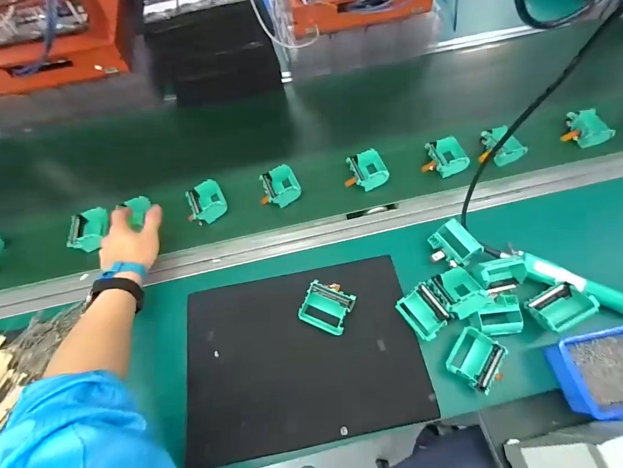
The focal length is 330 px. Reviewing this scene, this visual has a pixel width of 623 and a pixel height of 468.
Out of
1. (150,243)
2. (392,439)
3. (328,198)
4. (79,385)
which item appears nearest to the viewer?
(79,385)

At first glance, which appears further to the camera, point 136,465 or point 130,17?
point 130,17

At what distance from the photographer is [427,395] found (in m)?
0.448

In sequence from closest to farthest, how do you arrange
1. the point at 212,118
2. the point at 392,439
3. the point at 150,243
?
the point at 150,243
the point at 212,118
the point at 392,439

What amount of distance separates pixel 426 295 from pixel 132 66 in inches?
31.94

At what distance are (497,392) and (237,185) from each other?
63.7 centimetres

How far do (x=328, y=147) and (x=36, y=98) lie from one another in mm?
658

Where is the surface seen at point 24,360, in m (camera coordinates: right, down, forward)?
(-0.447, 0.197, 0.511)

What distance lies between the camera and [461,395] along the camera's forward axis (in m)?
0.481

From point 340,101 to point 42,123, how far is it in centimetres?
70.3

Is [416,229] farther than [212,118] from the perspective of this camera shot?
No

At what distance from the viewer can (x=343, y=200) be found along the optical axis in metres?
0.810

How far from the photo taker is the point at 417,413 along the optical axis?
43.5cm

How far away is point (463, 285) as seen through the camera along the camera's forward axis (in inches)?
20.56

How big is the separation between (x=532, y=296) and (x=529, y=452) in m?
0.212

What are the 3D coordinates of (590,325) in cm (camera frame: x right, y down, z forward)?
(45.5, 14.9, 52.7)

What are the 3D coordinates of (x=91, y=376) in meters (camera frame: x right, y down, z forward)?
(-0.221, 0.144, 0.330)

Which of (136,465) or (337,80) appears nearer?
(136,465)

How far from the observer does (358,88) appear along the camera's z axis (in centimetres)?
75.6

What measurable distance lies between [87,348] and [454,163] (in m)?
0.635

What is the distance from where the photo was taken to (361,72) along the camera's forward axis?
2.441 ft

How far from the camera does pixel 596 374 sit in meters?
0.456

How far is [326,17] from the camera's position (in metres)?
0.724
